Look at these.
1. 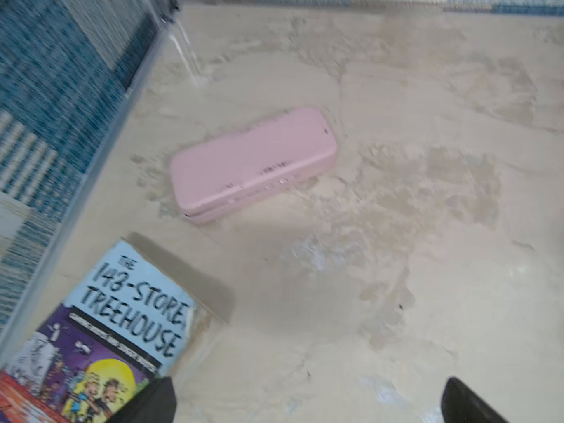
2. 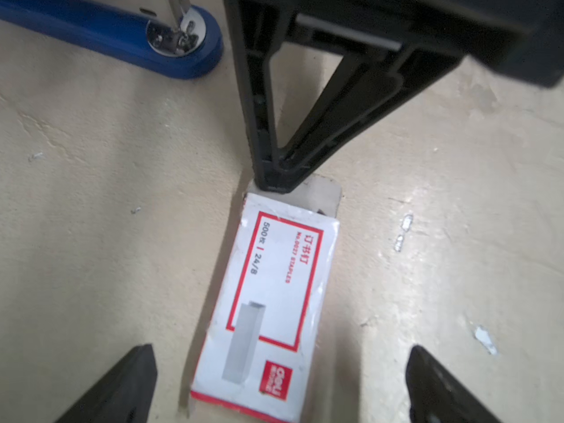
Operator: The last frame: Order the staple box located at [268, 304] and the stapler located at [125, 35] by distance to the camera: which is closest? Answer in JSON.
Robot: {"value": "staple box"}
